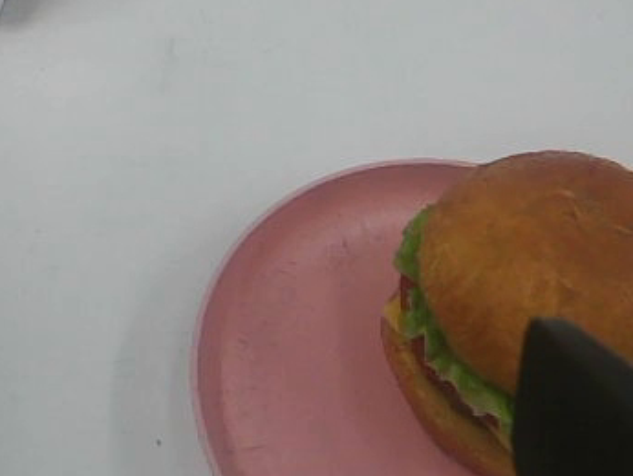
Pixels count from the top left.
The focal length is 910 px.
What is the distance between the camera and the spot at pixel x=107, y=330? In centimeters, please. It's about 39.8 centimeters away.
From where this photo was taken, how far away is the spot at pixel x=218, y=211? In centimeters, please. 43.7 centimeters.
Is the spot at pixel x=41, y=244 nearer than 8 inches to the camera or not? No.
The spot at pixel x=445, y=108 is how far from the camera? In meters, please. 0.479 meters from the camera.
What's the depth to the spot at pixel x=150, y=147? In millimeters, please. 461 millimeters, roughly.
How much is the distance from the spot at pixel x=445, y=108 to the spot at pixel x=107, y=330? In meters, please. Somewhere around 0.208 meters.
